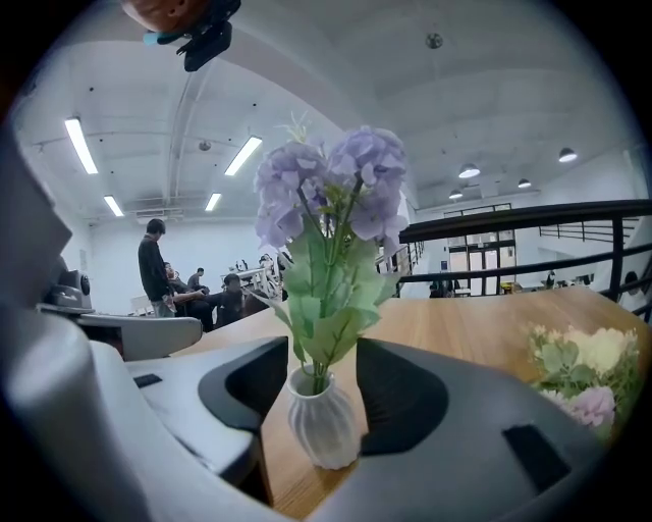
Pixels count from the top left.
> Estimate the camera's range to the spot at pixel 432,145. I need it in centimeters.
Approximately 311.1 centimeters.
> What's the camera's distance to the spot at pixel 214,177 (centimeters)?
Somewhere near 349.5 centimeters.
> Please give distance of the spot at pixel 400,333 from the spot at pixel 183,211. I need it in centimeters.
Close to 617.1 centimeters.
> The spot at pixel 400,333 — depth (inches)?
Maybe 12.8 inches.
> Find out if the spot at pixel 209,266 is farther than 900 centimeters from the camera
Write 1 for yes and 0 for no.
0
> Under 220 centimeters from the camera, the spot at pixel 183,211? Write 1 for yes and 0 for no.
0
